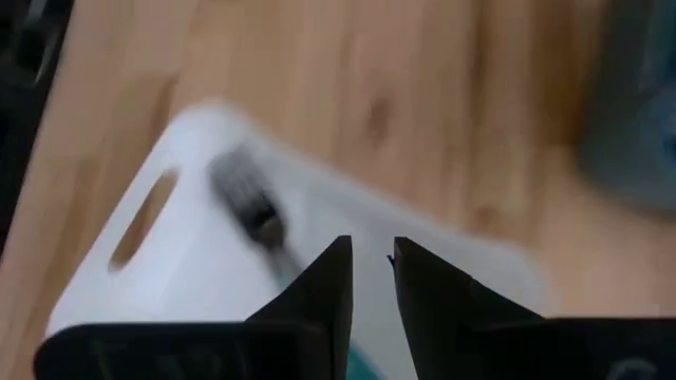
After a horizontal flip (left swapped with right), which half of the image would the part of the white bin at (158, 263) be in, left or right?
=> right
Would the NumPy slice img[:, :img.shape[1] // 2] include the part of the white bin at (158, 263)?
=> yes
